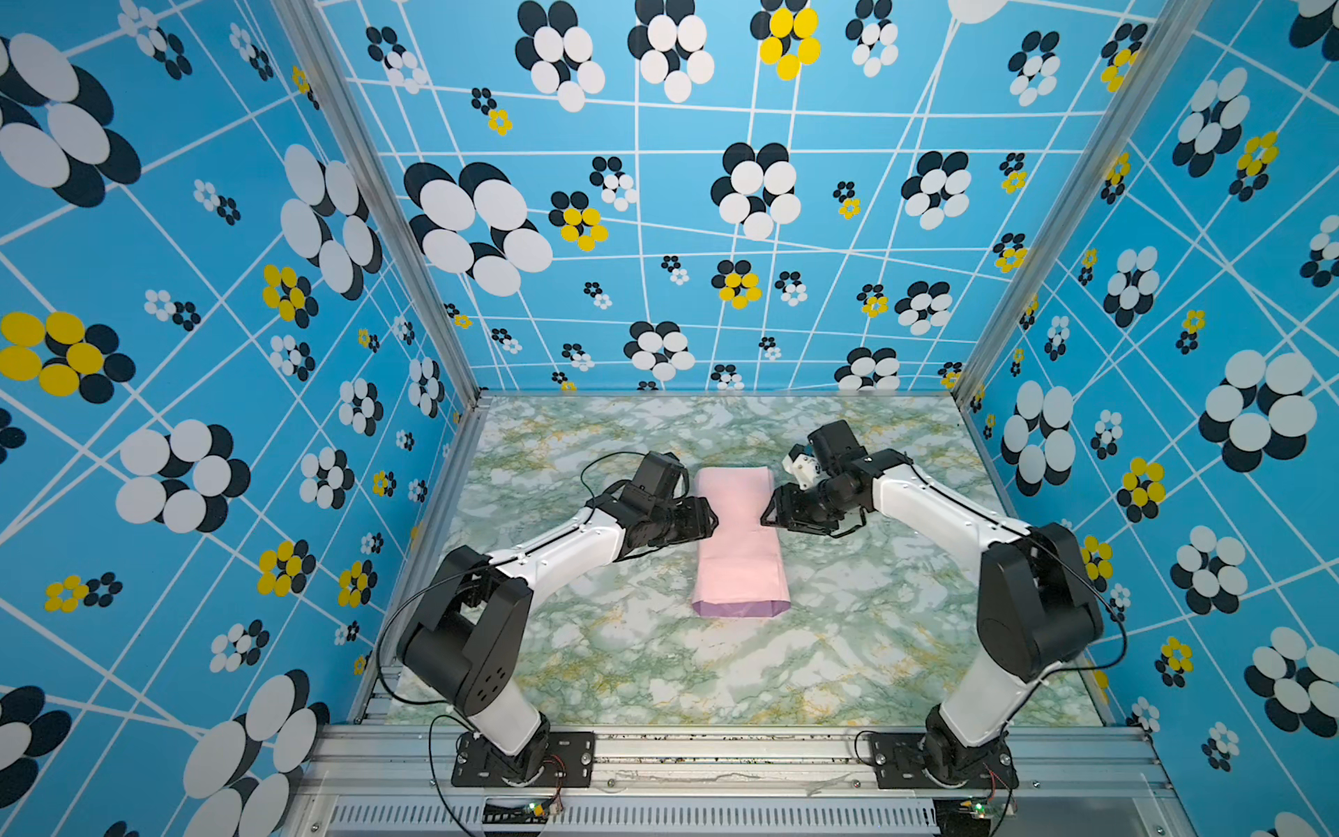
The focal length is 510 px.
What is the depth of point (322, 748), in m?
0.779
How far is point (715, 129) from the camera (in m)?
0.834
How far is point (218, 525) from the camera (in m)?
0.610
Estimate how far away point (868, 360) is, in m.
1.201
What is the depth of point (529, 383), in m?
1.255
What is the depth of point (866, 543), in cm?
98.4
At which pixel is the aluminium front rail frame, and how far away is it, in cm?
(651, 782), 74.0 cm
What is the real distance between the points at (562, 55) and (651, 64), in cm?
13.2
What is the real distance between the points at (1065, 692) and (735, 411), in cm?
77.6
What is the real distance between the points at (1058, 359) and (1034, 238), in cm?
23.1
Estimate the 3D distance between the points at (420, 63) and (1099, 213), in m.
1.095
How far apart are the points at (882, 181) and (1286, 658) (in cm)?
84.0
